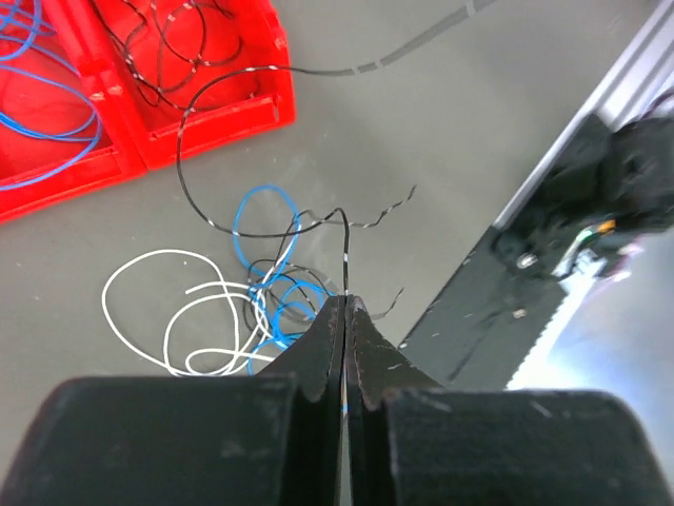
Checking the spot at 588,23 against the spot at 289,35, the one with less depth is the spot at 289,35.
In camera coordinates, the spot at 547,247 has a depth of 41.2 cm.
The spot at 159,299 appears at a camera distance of 32.9 cm.
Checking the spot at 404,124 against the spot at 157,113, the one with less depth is the spot at 157,113.
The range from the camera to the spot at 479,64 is 41.0 cm.
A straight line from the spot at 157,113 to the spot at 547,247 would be 37.9 cm long.
